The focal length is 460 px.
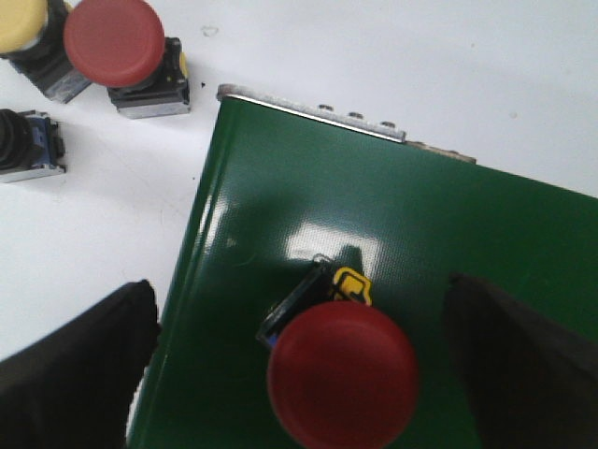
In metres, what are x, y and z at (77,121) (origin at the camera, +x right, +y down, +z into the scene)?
(-0.121, -0.045, 0.250)

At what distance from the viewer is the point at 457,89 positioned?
0.269m

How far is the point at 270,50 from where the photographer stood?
0.859 feet

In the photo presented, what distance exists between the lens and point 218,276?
7.32 inches

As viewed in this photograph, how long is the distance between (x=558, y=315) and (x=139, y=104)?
0.213 m

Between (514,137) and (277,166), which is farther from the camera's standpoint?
(514,137)

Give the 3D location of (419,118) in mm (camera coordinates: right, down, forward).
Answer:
(69, -49, 266)

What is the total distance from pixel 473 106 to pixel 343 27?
0.290 ft

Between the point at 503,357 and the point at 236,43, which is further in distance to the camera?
the point at 236,43

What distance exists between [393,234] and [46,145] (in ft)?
0.567

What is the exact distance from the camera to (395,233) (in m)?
0.192

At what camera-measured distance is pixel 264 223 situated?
188 millimetres

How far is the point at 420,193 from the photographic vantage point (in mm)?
193

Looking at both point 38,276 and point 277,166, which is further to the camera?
point 38,276

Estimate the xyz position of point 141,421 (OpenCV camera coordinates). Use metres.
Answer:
(-0.062, 0.085, 0.182)

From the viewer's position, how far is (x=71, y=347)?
78mm

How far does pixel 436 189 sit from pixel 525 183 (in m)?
0.038

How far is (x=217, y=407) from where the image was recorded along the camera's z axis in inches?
7.22

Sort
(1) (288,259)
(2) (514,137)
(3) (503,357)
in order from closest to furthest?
(3) (503,357), (1) (288,259), (2) (514,137)

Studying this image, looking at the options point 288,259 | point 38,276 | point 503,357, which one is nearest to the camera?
point 503,357

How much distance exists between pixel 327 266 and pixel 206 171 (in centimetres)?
6.4

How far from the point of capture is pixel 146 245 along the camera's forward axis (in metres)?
0.250

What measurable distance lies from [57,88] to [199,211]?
0.360 ft
